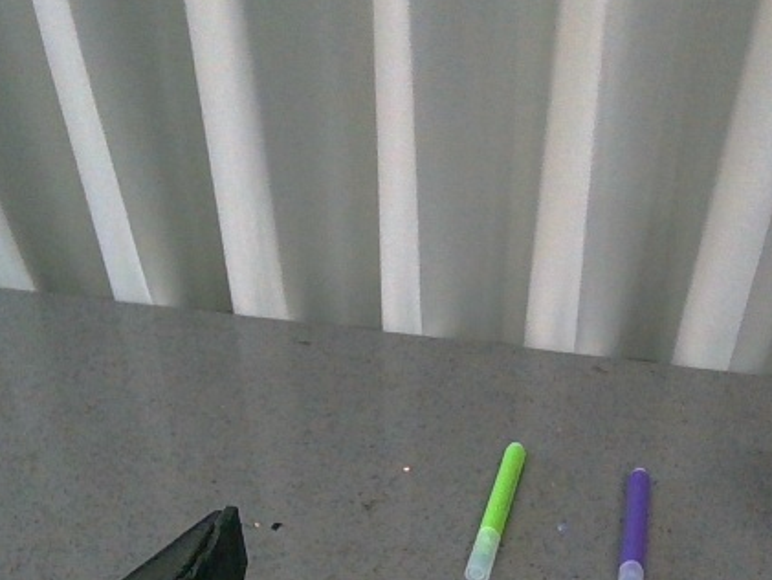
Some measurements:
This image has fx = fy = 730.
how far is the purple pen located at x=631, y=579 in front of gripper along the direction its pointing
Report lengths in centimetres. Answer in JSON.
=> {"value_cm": 25.8}
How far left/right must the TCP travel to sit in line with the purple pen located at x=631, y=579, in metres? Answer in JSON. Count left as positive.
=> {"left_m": -0.097}
